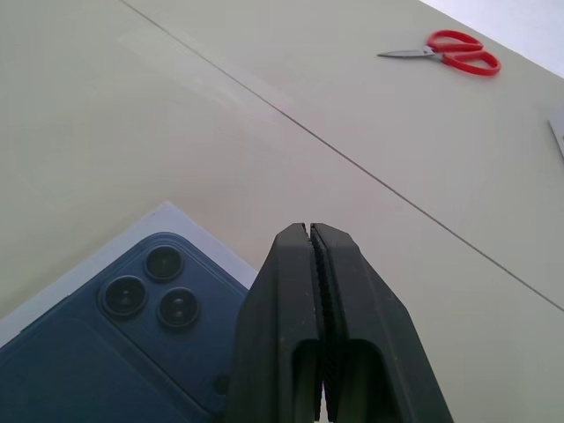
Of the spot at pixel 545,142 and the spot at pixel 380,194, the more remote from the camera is the spot at pixel 545,142.
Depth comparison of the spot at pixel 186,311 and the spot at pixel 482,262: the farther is the spot at pixel 482,262.
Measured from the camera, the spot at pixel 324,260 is 7.4 cm away.
